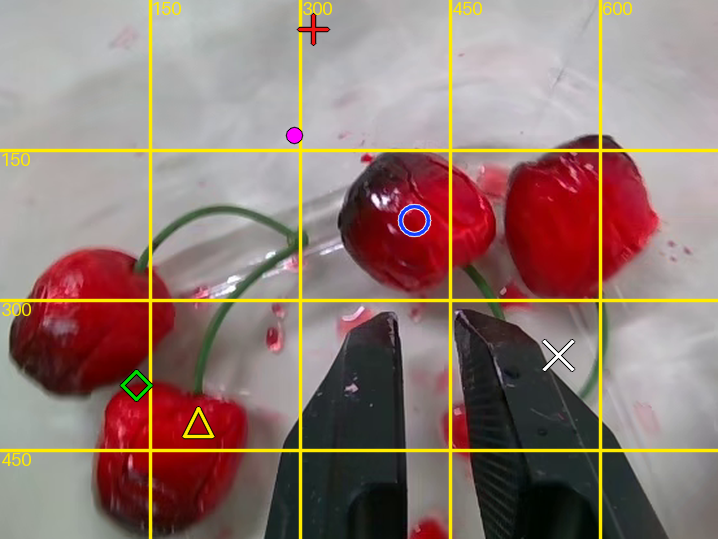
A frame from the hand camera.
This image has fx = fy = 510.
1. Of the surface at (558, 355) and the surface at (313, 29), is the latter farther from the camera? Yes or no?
yes
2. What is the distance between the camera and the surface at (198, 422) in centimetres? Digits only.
10.4
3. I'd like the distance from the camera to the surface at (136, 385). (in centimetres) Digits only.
11.1
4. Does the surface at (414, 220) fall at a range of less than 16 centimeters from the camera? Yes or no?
yes
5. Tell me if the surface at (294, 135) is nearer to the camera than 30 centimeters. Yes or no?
yes
